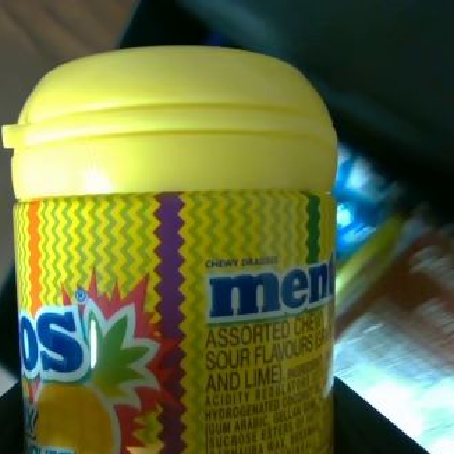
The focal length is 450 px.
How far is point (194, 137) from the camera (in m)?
0.063
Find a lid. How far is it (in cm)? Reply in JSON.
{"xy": [134, 92], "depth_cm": 6.4}
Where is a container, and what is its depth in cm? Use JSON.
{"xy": [170, 139], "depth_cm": 6.3}
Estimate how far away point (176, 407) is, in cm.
6.3
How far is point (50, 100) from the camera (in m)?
0.070
